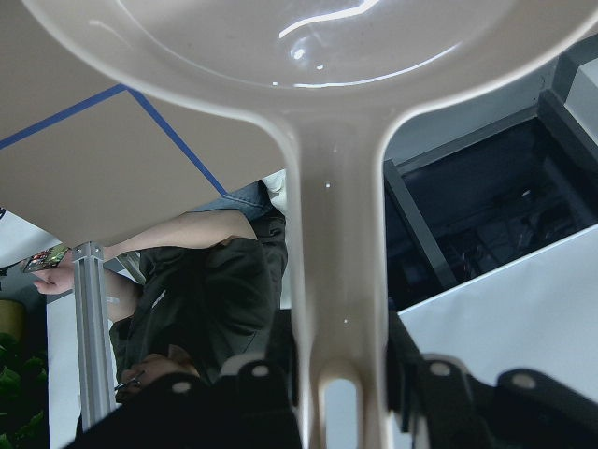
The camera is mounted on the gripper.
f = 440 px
1. depth from camera for the spot at (213,340)
961 mm, roughly.
2. How far back from the lens is the spot at (305,262)?
Estimated at 134 mm.
3. Which is further off, the spot at (126,364) or the spot at (531,54)?
The spot at (126,364) is the more distant one.
4. What's the depth to the spot at (196,313)?
The spot at (196,313) sits about 1000 mm away.
5. What depth does the camera see the spot at (73,225) at?
Around 617 mm.
